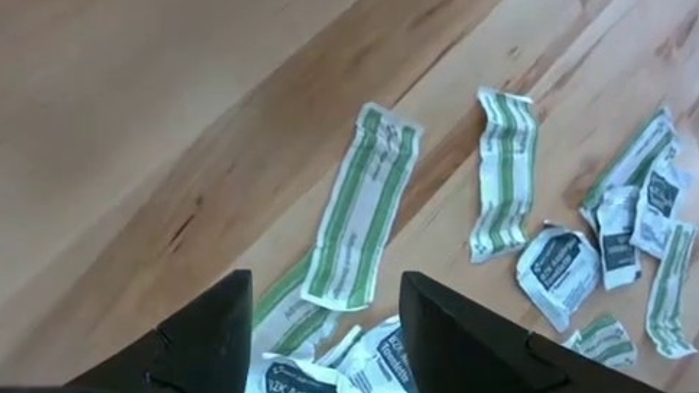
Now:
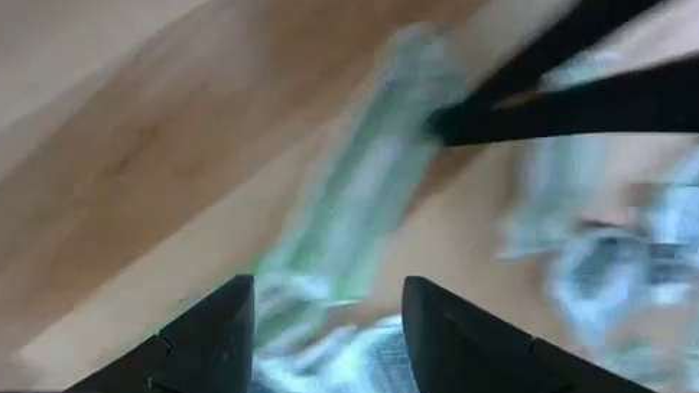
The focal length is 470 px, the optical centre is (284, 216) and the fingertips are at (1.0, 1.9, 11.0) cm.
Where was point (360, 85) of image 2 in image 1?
[346, 145]
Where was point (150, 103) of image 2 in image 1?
[198, 182]
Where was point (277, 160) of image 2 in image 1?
[292, 207]
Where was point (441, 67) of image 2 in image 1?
[398, 126]
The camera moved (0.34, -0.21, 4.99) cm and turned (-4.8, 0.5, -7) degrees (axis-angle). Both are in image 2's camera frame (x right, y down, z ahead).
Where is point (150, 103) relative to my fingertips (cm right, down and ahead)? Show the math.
Same point in image 1: (198, 182)
Lens distortion: small
Corrected for the turn = (198, 182) rotated by (4.8, -0.5, 7) degrees = (200, 131)
Parallax in x = 200 − 150 = 50 px
Pixels from centre = 200 − 284 = -84 px
Depth = (focal length × move right − pixels from centre × move ahead) / parallax = (470 × 0.34 − (-84) × 4.99) / 50 = (159.8 − (-419.16)) / 50 = 578.96 / 50 = 11.6 cm
Right of the camera = (x − centre x) × depth / focal length = (150 − 284) × 11.6 / 470 = -3.3 cm
Down from the camera = (y − centre y) × depth / focal length = (103 − 216) × 11.6 / 470 = -2.8 cm
Offset = (right, down, depth) − fingertips = (-3.3, -2.8, 11.6) − (1.0, 1.9, 11.0) = (-4.3, -4.7, 0.6) cm
Between the fingers? no
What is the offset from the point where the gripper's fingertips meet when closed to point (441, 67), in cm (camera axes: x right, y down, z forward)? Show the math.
Same point in image 1: (398, 126)
Lens distortion: small
Corrected for the turn = (398, 126) rotated by (4.8, -0.5, 7) degrees = (408, 99)
Parallax in x = 408 − 441 = -33 px
Pixels from centre = 408 − 284 = 124 px
Depth = (focal length × move right − pixels from centre × move ahead) / parallax = (470 × 0.34 − 124 × 4.99) / (-33) = (159.8 − 618.76) / (-33) = -458.96 / (-33) = 13.9 cm
Right of the camera = (x − centre x) × depth / focal length = (441 − 284) × 13.9 / 470 = 4.6 cm
Down from the camera = (y − centre y) × depth / focal length = (67 − 216) × 13.9 / 470 = -4.4 cm
Offset = (right, down, depth) − fingertips = (4.6, -4.4, 13.9) − (1.0, 1.9, 11.0) = (3.6, -6.3, 2.9) cm
Between the fingers? no
